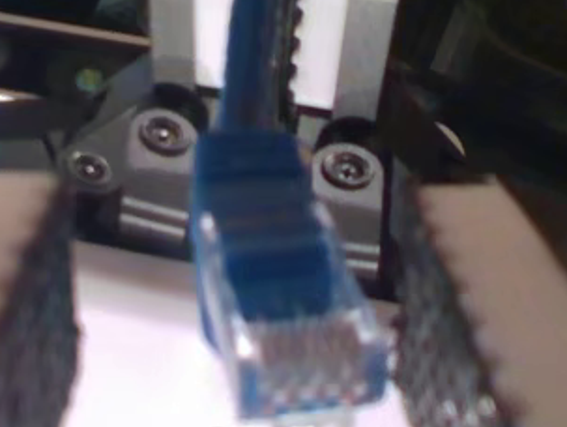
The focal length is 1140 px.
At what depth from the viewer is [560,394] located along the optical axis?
0.082 meters

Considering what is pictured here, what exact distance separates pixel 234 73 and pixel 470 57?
2.618 metres

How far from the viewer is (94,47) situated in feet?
0.827

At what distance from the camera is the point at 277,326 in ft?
0.320

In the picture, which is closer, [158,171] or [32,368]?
[32,368]

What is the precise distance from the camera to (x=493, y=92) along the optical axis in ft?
8.829

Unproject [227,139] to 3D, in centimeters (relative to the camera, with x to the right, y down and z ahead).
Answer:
(-0.6, -0.8, 12.3)

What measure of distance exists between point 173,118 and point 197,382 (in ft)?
0.166

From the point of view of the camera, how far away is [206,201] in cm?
11.2

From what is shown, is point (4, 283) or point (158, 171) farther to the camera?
point (158, 171)

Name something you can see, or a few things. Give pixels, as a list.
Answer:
- clear-tipped plug [285,336]

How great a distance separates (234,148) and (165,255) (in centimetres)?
9.0

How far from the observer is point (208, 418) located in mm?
218

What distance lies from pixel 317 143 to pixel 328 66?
0.016 metres

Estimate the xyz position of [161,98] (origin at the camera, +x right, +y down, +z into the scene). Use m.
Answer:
(-0.021, -0.019, 0.191)

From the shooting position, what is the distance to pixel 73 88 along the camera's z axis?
9.76 inches

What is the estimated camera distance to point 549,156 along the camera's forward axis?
8.734 feet
